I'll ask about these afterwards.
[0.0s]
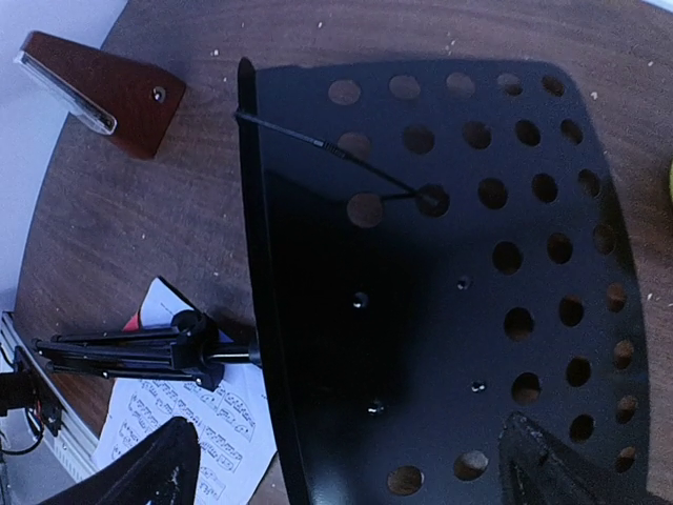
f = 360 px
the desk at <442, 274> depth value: 20.9 centimeters
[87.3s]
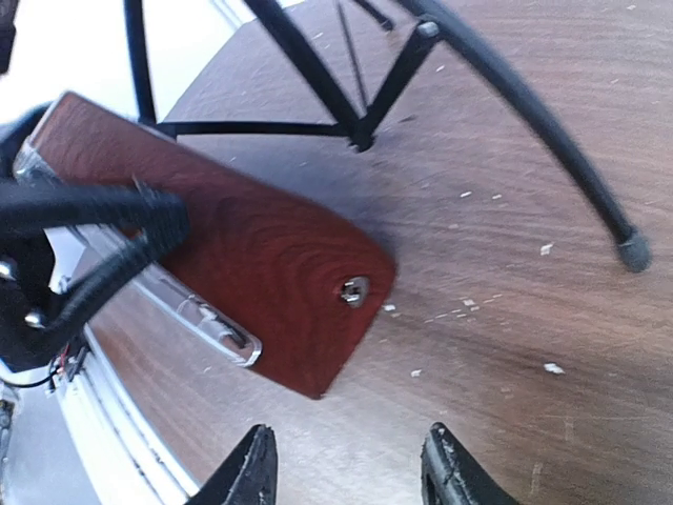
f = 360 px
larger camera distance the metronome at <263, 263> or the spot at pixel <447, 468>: the metronome at <263, 263>
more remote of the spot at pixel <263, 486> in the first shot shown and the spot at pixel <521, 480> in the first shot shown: the spot at pixel <263, 486> in the first shot shown
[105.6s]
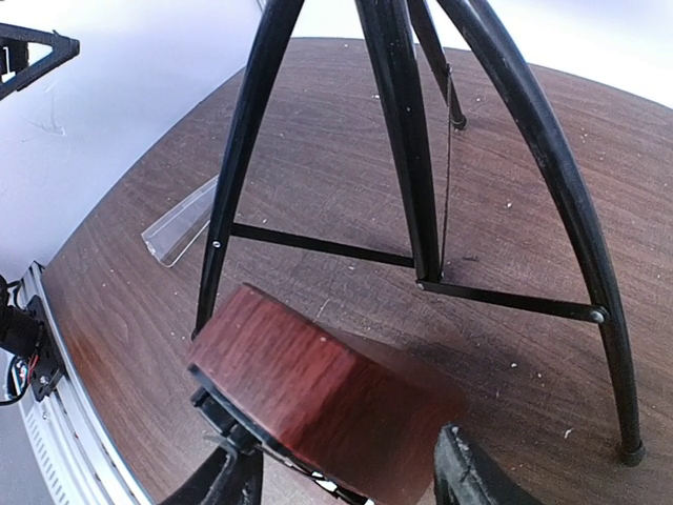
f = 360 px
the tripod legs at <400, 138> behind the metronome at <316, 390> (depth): 8.6 centimeters
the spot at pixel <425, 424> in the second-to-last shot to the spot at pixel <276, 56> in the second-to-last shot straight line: 53.0 centimeters
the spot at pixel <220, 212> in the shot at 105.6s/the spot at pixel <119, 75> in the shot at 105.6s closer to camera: the spot at pixel <220, 212> in the shot at 105.6s
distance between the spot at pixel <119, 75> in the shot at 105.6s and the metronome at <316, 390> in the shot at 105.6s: 68.0 centimeters
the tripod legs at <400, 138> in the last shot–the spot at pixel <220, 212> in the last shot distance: 9.9 centimeters
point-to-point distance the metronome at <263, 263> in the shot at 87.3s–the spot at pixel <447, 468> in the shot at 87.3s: 12.7 centimeters
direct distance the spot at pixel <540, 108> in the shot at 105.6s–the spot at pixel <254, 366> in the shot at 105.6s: 10.6 centimeters
